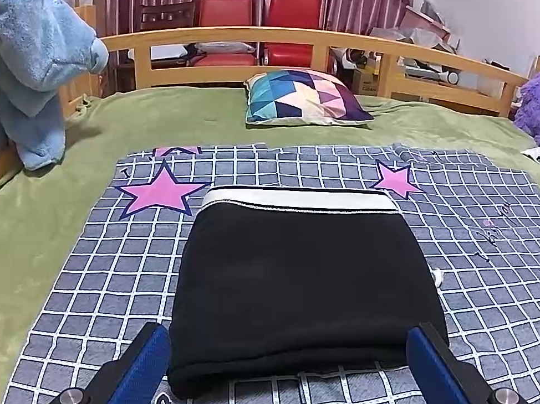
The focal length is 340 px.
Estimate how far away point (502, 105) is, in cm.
131.2
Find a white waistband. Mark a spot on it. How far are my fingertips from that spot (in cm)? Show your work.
Where the fingertips would meet: pixel (288, 326), depth ≈ 13.1 cm
White waistband: pixel (301, 199), depth ≈ 47.6 cm
Forward = object depth - fingertip depth = 47.6 - 13.1 = 34.5 cm
Right of the fingertips ≈ 1.8 cm
Down from the fingertips ≈ -8.8 cm
Straight-line distance = sqrt(forward^2 + right^2 + down^2) = sqrt(34.5^2 + 1.8^2 + (-8.8)^2) = 35.7 cm
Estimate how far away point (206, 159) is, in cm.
67.5
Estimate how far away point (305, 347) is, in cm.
31.0
